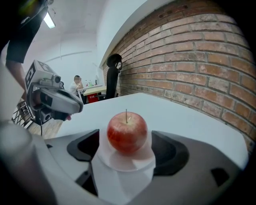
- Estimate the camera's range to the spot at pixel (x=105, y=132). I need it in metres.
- 0.180 metres
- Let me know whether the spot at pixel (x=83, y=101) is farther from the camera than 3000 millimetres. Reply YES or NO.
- NO
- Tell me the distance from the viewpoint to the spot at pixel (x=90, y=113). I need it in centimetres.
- 28.3 centimetres
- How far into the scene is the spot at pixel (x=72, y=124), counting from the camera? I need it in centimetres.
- 20.7 centimetres
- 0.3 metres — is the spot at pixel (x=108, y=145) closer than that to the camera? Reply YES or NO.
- YES
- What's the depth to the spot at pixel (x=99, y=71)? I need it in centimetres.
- 201.6 centimetres
